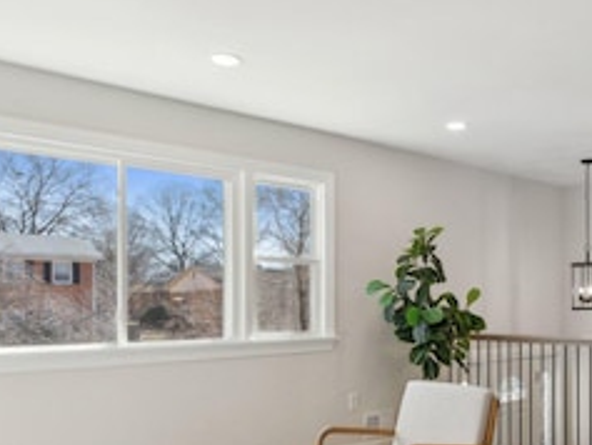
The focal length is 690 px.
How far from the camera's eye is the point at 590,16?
2.98m

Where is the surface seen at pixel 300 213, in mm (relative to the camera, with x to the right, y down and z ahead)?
(70, -47, 5236)

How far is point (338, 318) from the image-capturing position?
5.17m

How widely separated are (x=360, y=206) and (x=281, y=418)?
68.1 inches

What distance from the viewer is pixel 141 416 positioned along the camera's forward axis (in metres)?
4.27

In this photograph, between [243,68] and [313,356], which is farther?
[313,356]

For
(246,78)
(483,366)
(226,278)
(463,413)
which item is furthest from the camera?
(483,366)

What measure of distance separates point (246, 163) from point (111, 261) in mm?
1108

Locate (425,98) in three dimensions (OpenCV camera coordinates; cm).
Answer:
(82, -75, 429)

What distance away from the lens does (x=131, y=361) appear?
4262mm

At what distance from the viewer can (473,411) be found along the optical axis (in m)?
3.34

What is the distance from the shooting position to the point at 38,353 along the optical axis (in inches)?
156

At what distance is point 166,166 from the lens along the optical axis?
4.59 m

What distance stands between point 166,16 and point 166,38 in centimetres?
27

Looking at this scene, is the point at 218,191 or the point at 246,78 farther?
the point at 218,191

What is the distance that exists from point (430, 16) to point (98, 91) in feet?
6.99

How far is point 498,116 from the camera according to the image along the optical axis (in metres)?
4.61

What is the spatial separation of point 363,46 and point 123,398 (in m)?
2.44

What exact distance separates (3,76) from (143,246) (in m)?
1.17

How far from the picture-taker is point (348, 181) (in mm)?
5363

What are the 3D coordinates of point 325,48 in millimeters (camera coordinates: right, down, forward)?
(176, -845, 3556)

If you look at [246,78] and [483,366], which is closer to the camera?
[246,78]

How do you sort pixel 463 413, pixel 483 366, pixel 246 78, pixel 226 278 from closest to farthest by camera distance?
pixel 463 413 < pixel 246 78 < pixel 226 278 < pixel 483 366
